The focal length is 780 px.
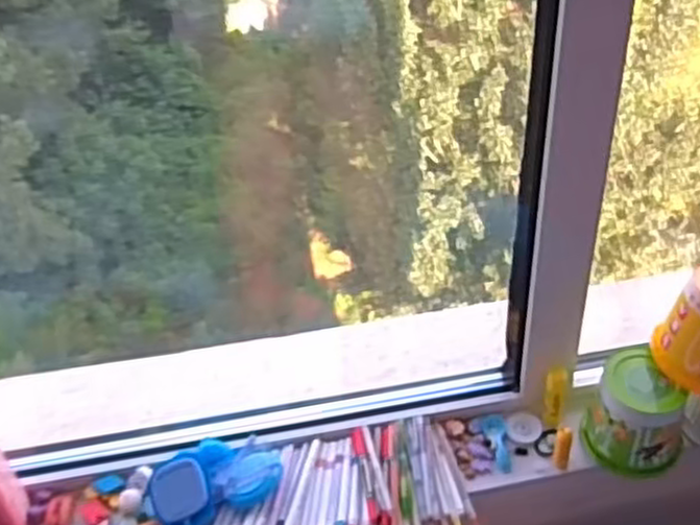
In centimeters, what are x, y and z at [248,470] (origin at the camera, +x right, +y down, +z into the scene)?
(-12.7, 26.9, 105.5)

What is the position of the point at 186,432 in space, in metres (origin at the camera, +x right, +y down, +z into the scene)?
(-0.220, 0.233, 1.129)

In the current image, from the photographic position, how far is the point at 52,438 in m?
1.142

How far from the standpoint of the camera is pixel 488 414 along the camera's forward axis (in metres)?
1.122

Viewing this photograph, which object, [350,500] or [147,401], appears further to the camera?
[147,401]

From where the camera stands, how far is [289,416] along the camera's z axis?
1147mm

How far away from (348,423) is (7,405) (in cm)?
52.5

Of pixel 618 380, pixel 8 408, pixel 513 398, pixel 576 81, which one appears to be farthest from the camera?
pixel 8 408

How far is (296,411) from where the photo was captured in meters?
1.160

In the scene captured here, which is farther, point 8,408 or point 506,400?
point 8,408

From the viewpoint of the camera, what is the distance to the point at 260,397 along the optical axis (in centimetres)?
120.7

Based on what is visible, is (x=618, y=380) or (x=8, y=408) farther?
(x=8, y=408)

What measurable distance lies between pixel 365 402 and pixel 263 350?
0.251m

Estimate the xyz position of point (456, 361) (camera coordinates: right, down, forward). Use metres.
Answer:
(0.173, 0.159, 1.245)

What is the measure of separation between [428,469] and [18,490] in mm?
518

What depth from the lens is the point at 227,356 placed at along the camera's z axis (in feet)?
4.383

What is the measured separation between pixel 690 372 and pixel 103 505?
781 millimetres

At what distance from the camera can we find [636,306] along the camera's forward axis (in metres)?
1.295

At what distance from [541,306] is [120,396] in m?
0.653

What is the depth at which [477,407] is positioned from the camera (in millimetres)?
1123

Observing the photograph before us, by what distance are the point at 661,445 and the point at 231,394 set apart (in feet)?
2.076

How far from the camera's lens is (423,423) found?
3.622 ft

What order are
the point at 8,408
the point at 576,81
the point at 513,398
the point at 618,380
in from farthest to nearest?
the point at 8,408 > the point at 513,398 > the point at 618,380 > the point at 576,81
